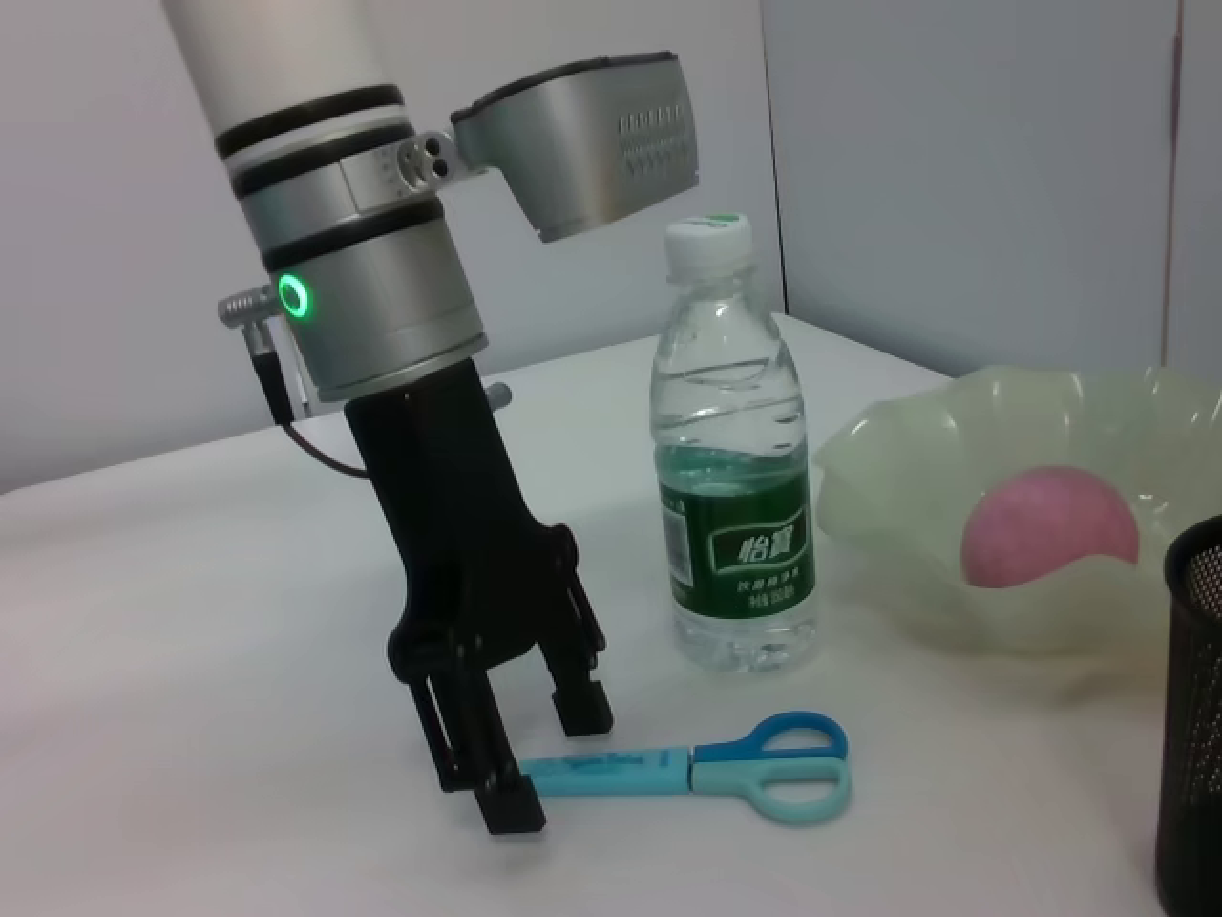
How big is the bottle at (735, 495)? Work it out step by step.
True span ≈ 18.1 cm
Endpoints: (705, 218), (755, 670)
Span in the image = sqrt((755 - 705)^2 + (670 - 218)^2) = 455 px
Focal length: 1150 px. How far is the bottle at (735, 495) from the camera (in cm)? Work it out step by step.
Distance = focal length * true span / span in the image = 1150 * 18.1 / 455 = 45.7 cm
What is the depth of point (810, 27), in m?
0.84
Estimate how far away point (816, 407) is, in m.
0.74
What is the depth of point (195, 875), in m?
0.40
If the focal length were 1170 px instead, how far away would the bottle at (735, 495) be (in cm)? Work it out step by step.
Distance = focal length * true span / span in the image = 1170 * 18.1 / 455 = 46.5 cm
